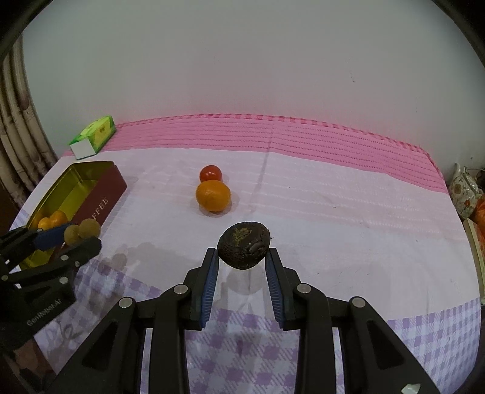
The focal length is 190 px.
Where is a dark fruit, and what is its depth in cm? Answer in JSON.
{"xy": [244, 245], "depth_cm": 11.0}
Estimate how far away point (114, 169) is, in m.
0.238
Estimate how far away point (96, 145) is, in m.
0.370
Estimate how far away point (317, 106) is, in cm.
35.6
